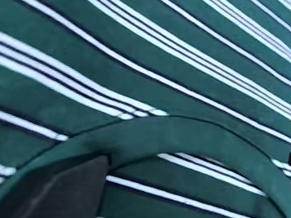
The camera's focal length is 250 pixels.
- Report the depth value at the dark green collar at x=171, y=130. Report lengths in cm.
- Roughly 10 cm.
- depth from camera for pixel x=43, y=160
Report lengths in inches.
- Depth: 3 in.
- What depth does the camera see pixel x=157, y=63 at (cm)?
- Estimated at 12 cm.
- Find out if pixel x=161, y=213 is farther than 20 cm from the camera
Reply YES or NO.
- NO.
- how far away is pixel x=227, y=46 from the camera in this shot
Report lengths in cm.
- About 14 cm from the camera.
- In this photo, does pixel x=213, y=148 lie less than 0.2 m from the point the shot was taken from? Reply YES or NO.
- YES.
